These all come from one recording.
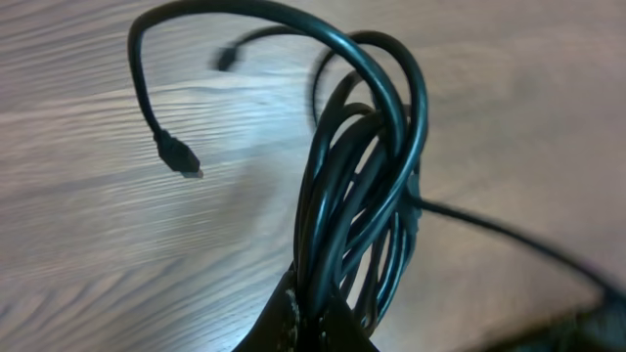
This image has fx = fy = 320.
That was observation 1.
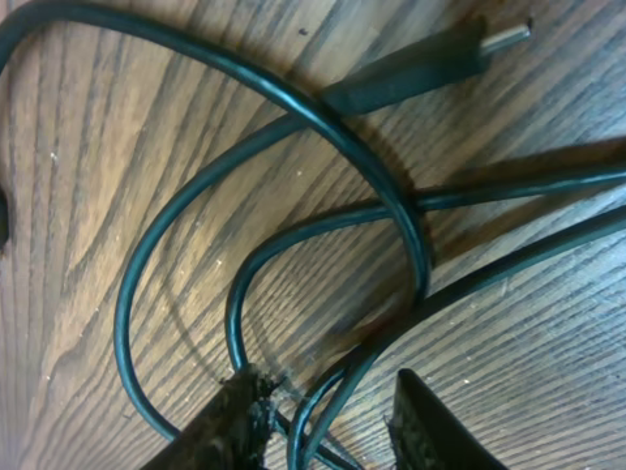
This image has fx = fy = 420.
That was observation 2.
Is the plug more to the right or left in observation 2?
Right.
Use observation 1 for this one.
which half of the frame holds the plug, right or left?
Left.
